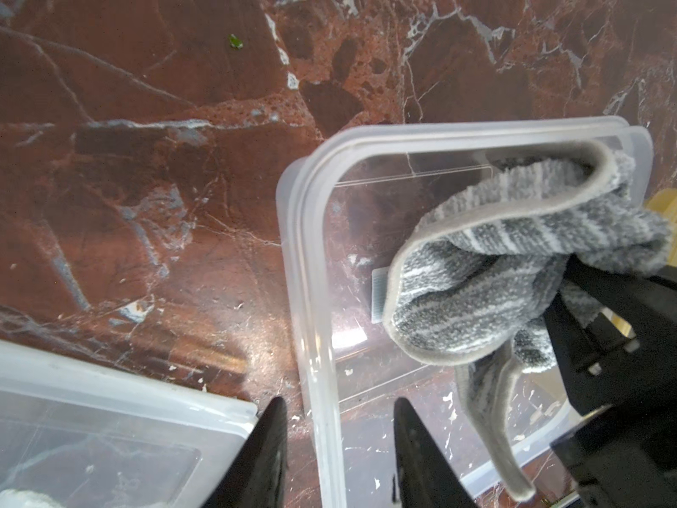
**Depth ordering question: the grey striped cloth at (488, 282) in front of the surface at (271, 396) relative to the camera?**
Yes

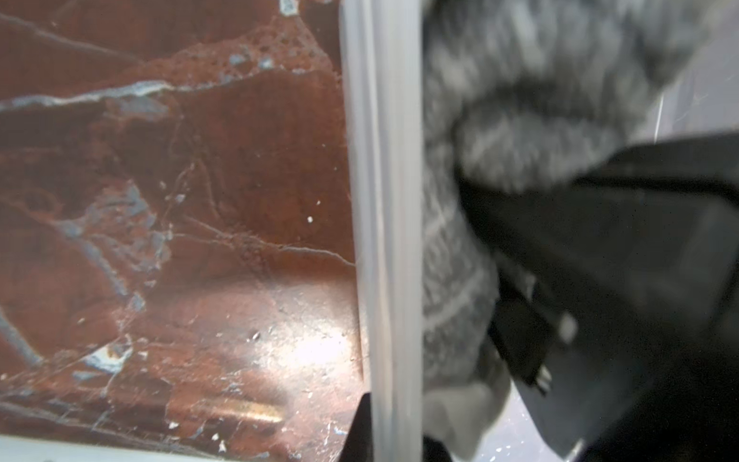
**Depth ordering question: the surface at (234, 140) in front of the surface at (358, 319) relative to the camera?**
Yes

